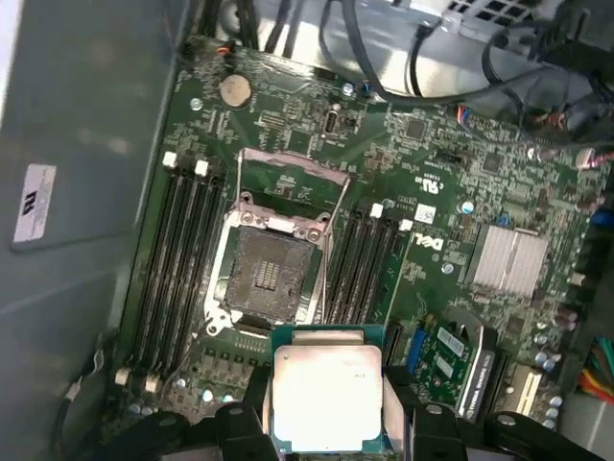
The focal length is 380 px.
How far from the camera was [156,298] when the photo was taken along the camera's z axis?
262 mm

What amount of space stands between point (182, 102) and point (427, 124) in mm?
166

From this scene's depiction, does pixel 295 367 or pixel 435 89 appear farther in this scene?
pixel 435 89

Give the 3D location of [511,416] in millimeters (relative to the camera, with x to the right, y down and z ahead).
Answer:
(58, 51, 106)

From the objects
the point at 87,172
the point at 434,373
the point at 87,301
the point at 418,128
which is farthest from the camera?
the point at 418,128

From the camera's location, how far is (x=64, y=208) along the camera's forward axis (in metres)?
0.168

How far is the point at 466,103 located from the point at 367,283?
0.145 metres

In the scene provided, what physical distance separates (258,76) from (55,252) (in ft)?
0.533

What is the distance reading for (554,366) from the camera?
279mm

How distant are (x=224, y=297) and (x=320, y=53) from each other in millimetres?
183

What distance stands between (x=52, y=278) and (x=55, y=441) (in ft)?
0.366

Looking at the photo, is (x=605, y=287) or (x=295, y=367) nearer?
(x=295, y=367)

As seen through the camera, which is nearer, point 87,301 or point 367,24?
point 87,301

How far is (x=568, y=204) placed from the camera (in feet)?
0.878

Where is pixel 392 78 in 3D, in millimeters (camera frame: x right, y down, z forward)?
(61, -111, 266)

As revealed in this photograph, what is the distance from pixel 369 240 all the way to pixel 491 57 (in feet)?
0.522

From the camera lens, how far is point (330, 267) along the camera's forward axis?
26.4 centimetres

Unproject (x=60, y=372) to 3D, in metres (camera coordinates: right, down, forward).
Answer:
(-0.134, 0.075, 0.206)

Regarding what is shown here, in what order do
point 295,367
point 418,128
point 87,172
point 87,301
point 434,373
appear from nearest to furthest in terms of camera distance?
point 295,367, point 87,172, point 87,301, point 434,373, point 418,128

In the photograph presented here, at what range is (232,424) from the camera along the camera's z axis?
10.2cm

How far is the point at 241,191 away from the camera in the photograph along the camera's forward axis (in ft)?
0.849

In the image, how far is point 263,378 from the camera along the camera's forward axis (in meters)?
0.139

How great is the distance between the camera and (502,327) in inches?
10.86
